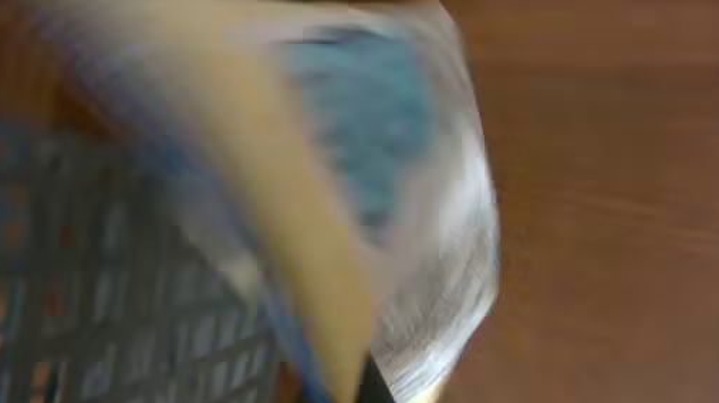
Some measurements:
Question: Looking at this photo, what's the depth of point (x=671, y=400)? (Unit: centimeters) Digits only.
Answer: 26.1

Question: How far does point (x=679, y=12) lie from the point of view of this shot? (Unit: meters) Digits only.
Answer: 0.268

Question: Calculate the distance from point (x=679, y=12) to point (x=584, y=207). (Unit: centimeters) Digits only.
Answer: 12.3

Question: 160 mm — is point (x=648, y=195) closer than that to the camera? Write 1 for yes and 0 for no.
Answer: 0

